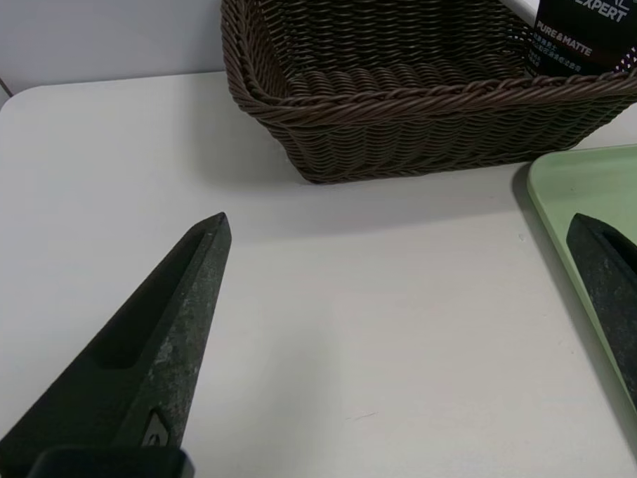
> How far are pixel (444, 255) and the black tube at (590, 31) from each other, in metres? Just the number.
0.171
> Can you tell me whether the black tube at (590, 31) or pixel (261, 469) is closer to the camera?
pixel (261, 469)
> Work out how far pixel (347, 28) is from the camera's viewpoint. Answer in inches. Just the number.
15.7
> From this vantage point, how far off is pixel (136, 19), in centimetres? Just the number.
40.3
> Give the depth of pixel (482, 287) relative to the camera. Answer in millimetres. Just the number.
288
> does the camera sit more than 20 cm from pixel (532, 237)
Yes
